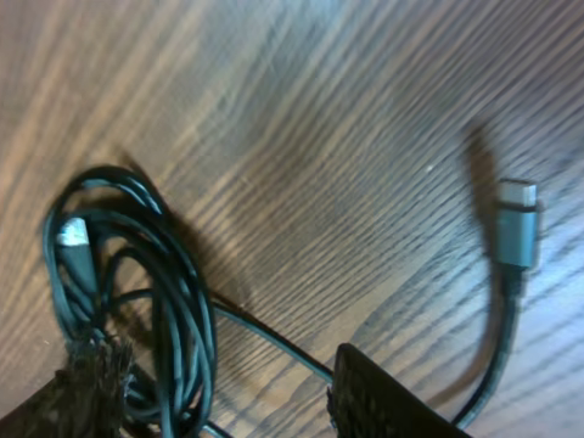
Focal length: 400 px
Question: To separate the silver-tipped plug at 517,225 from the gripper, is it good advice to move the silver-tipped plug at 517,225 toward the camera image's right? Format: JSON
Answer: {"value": "yes"}

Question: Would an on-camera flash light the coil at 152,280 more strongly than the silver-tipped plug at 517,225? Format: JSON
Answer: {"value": "no"}

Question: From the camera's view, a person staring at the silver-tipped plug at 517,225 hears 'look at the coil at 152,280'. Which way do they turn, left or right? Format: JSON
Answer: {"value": "left"}

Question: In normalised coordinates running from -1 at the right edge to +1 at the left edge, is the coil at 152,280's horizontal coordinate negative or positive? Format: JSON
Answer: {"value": "positive"}

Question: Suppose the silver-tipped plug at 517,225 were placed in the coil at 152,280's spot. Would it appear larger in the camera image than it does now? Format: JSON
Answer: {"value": "no"}

